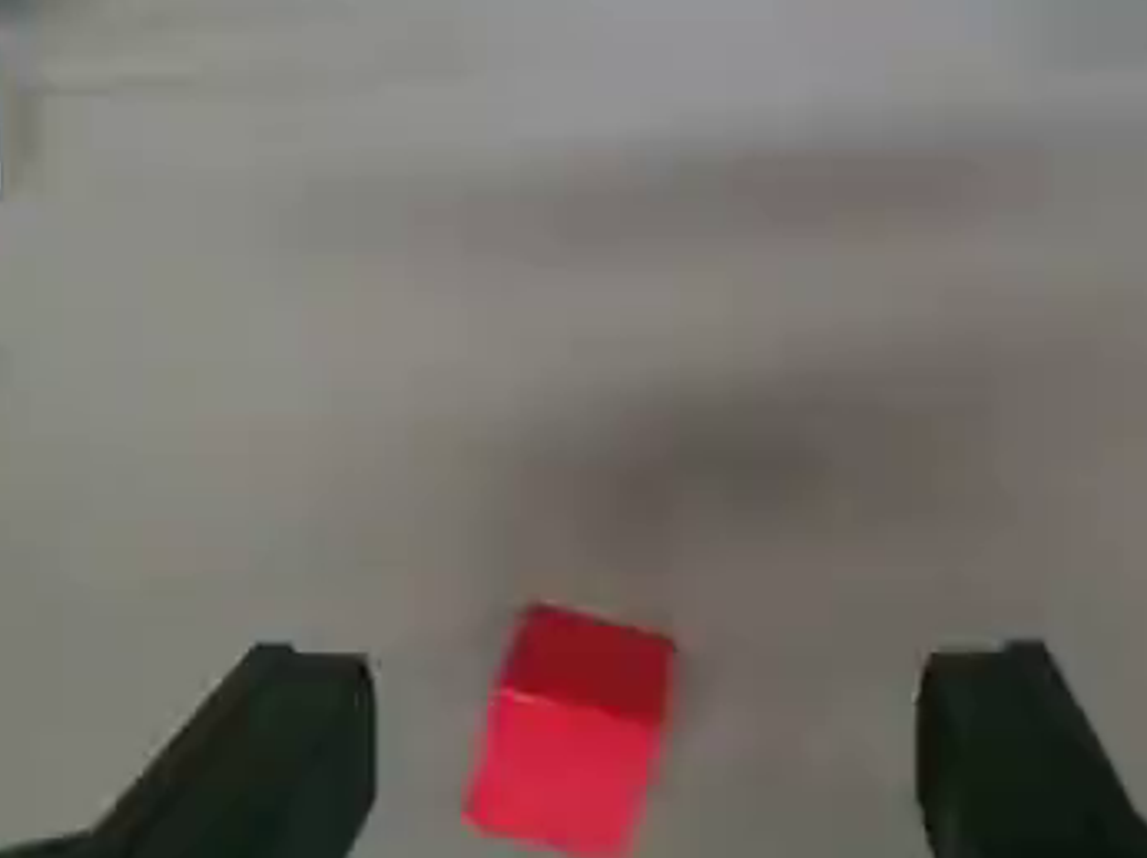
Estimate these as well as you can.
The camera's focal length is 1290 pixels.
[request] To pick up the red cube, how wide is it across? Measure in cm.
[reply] The real width of the red cube is roughly 5.1 centimeters.
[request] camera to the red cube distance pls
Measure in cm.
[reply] The z-distance from the camera to the red cube is 36.2 centimeters.
